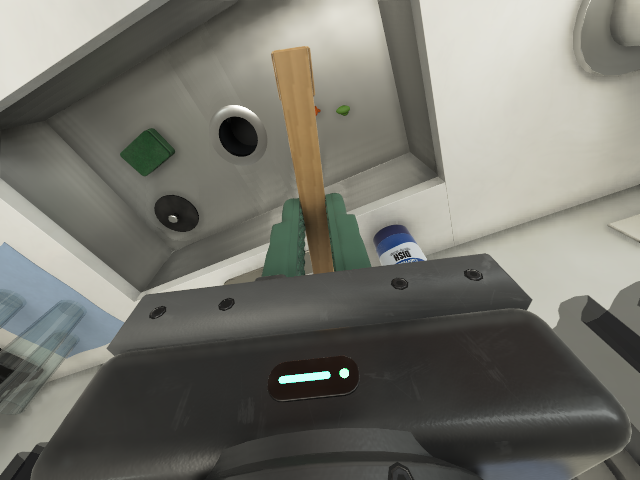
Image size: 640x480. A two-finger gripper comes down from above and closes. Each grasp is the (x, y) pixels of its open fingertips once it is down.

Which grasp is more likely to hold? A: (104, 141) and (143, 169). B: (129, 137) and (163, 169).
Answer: B

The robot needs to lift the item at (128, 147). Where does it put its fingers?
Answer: [[132, 134], [166, 167]]

